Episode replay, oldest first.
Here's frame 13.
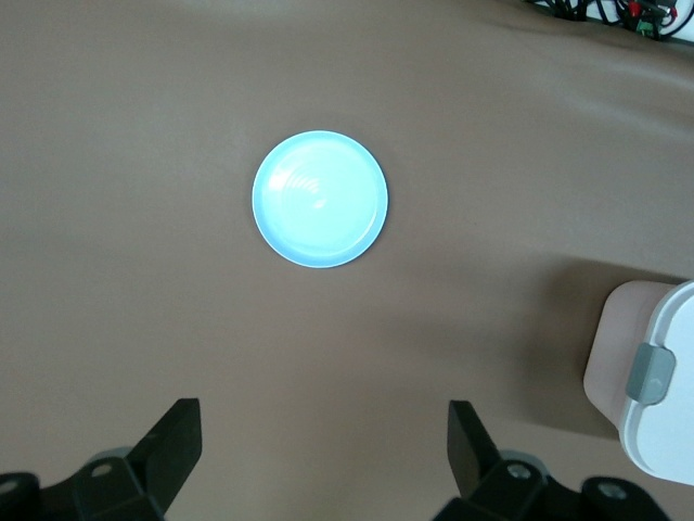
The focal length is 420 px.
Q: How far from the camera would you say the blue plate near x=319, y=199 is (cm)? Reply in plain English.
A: The range from the camera to the blue plate near x=319, y=199 is 58.6 cm.
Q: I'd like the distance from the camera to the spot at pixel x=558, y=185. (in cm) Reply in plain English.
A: The range from the camera to the spot at pixel x=558, y=185 is 58.8 cm.
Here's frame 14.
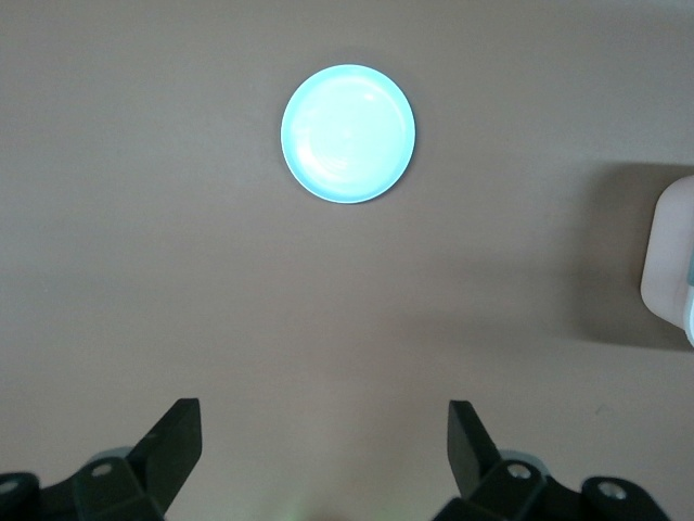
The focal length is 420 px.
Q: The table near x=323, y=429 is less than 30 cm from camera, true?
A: no
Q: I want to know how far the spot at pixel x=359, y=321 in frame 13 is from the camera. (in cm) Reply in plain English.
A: From the lens, the spot at pixel x=359, y=321 in frame 13 is about 61.2 cm away.
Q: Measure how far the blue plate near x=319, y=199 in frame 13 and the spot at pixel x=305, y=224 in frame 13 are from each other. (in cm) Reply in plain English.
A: The distance of the blue plate near x=319, y=199 in frame 13 from the spot at pixel x=305, y=224 in frame 13 is about 4.0 cm.
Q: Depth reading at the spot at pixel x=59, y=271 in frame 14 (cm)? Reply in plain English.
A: The depth of the spot at pixel x=59, y=271 in frame 14 is 66.0 cm.
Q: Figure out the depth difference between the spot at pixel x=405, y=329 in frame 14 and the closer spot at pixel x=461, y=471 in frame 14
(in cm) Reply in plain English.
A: With the spot at pixel x=461, y=471 in frame 14 set to zero depth, the spot at pixel x=405, y=329 in frame 14 sits at 50.0 cm.
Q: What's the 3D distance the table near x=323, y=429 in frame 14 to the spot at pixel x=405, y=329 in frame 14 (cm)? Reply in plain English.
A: The Euclidean distance from the table near x=323, y=429 in frame 14 to the spot at pixel x=405, y=329 in frame 14 measures 20.8 cm.
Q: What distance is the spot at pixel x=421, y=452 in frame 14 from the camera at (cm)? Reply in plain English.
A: From the lens, the spot at pixel x=421, y=452 in frame 14 is about 65.6 cm away.
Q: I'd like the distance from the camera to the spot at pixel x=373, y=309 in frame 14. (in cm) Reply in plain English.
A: The spot at pixel x=373, y=309 in frame 14 sits 62.9 cm from the camera.
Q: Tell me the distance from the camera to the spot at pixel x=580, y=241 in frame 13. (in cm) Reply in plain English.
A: The distance between the lens and the spot at pixel x=580, y=241 in frame 13 is 59.7 cm.
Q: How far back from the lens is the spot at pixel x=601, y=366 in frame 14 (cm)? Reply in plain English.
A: The spot at pixel x=601, y=366 in frame 14 lies at roughly 61.4 cm from the camera.
